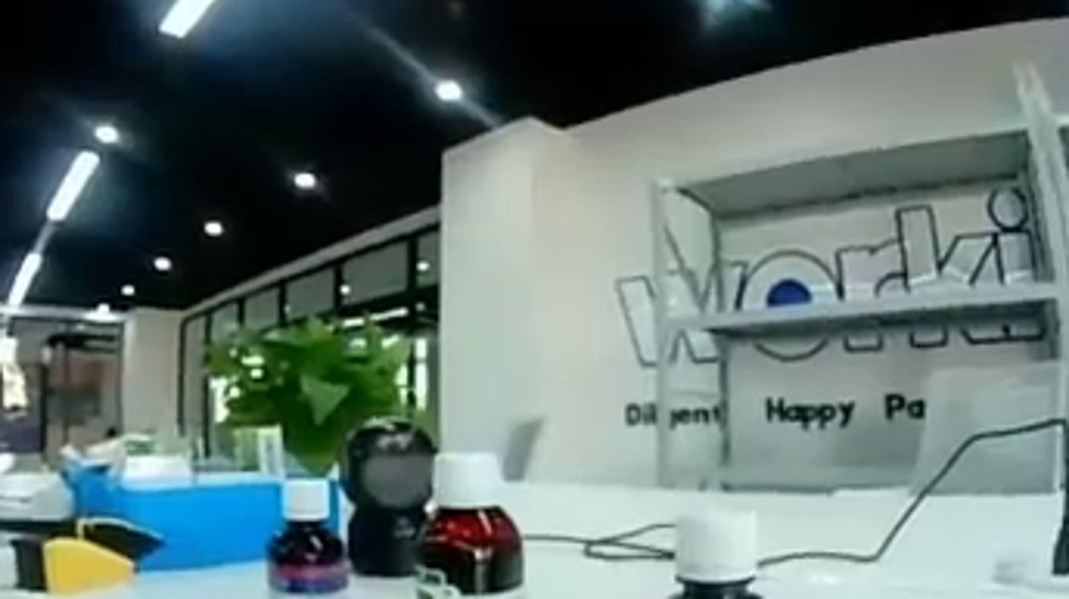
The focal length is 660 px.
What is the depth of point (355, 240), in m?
5.30
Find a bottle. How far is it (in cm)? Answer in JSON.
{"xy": [470, 544], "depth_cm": 27.0}
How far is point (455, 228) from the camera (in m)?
3.79
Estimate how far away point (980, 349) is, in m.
2.03
